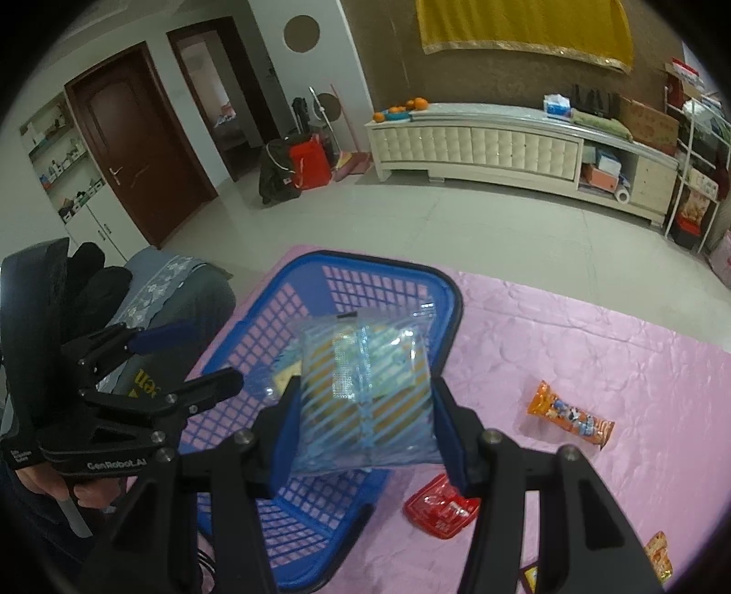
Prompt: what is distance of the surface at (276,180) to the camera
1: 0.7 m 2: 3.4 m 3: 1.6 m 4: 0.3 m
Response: 3

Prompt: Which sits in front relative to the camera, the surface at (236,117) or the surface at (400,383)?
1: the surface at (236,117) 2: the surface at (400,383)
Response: 2

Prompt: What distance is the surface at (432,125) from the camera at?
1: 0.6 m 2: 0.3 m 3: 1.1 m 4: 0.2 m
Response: 3

